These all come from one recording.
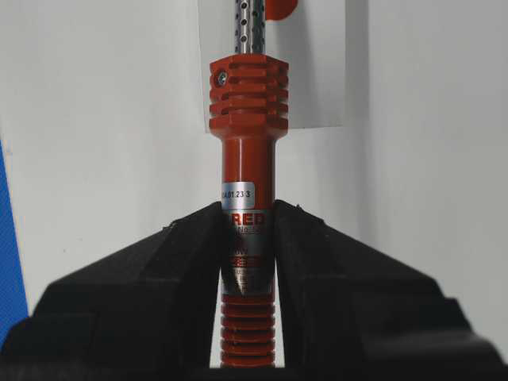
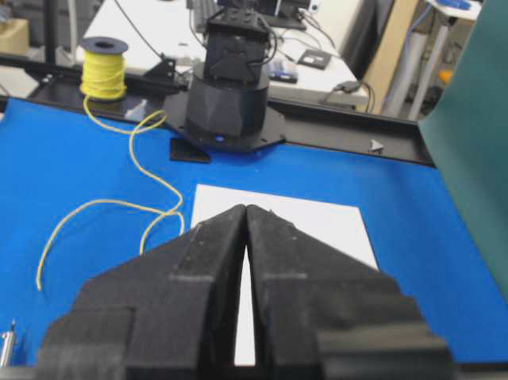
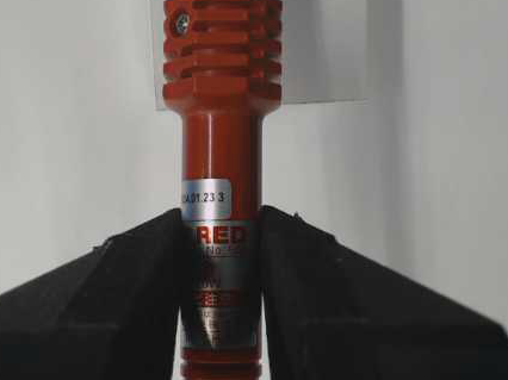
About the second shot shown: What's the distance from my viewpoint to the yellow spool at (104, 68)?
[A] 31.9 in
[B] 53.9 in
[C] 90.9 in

A

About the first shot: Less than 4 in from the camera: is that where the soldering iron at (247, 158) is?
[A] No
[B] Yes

A

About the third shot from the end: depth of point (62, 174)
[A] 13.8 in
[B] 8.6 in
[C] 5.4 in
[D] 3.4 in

B

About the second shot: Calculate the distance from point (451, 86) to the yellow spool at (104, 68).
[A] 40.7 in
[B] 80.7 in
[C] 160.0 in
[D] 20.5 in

D

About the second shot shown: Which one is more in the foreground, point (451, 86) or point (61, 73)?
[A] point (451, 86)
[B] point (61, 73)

A

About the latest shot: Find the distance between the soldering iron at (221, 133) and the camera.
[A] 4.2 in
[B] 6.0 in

B

